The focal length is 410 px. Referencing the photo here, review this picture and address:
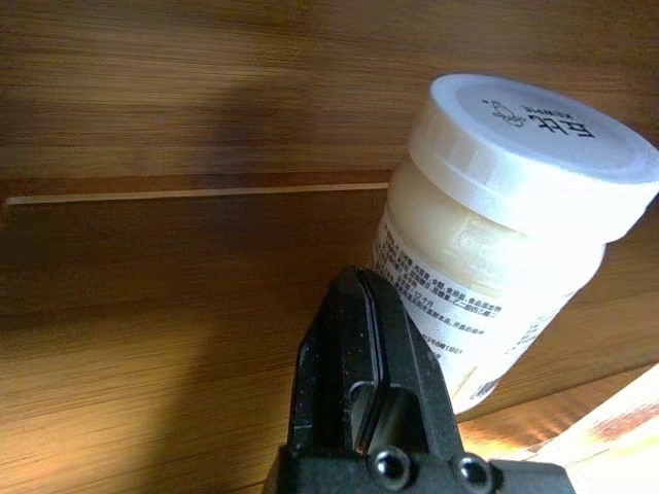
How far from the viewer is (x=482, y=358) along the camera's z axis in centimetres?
10.8

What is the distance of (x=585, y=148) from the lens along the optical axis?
8.3cm

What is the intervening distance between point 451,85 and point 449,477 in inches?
3.24

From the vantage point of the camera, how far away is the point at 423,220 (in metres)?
0.095

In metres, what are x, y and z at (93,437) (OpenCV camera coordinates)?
(-0.069, 0.055, 0.117)

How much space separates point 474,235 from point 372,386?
4.0cm

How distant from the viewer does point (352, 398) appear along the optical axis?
0.068 meters

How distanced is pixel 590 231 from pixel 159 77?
0.168 metres

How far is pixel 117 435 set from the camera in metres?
0.118

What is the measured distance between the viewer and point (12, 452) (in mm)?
111

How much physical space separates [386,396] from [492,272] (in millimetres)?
38

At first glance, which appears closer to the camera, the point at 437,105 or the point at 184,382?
the point at 437,105

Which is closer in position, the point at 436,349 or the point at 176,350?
the point at 436,349

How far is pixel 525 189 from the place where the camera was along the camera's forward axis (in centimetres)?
7.7

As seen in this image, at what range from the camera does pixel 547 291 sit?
91mm

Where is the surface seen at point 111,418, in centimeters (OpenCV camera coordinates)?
(-6.6, 5.2, 12.2)

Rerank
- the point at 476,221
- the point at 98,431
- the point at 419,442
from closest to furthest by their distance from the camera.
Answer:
the point at 419,442 < the point at 476,221 < the point at 98,431

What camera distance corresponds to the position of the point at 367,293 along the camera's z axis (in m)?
0.088

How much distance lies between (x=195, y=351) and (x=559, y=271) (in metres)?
0.116

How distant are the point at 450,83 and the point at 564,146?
3.1cm

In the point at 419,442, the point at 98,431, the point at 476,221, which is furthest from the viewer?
the point at 98,431

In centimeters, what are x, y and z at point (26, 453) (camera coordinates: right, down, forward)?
(-8.5, 5.7, 11.1)

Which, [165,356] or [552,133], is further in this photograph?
[165,356]
